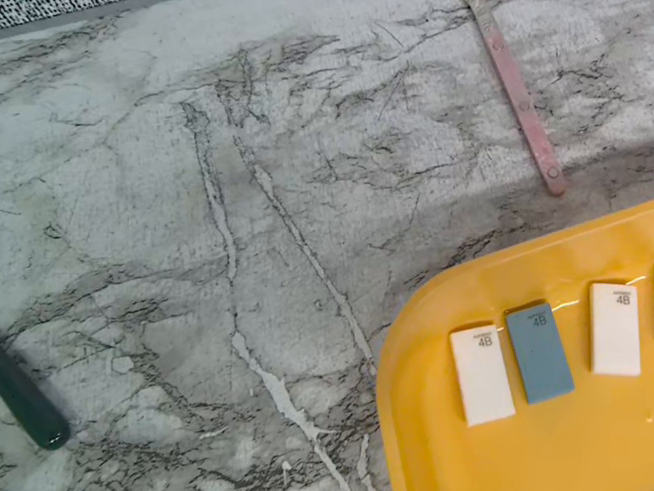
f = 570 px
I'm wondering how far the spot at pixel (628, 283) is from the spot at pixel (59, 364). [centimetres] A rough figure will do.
Approximately 31 cm.

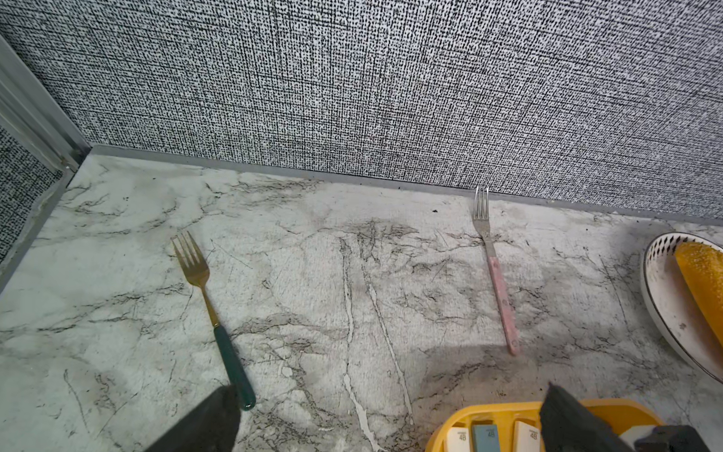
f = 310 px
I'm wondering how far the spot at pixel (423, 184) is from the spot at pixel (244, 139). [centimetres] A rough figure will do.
Approximately 27 cm.

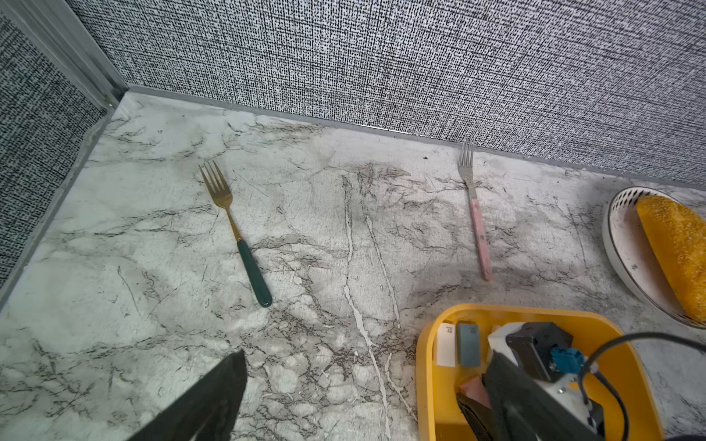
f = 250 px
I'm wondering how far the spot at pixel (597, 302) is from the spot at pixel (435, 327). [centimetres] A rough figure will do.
Approximately 28 cm.

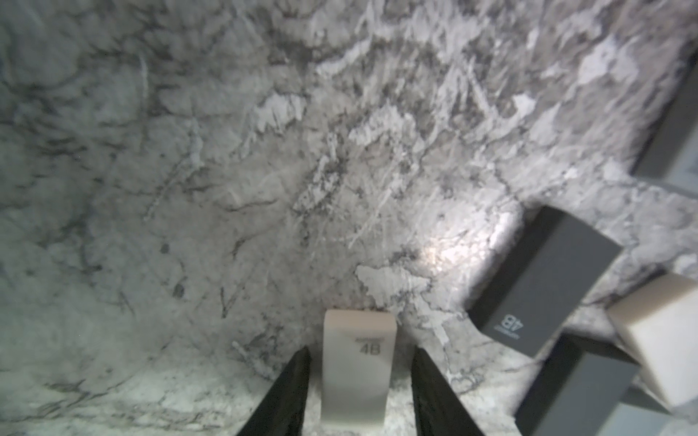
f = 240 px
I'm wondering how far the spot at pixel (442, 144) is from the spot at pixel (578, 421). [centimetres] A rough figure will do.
Approximately 11 cm.

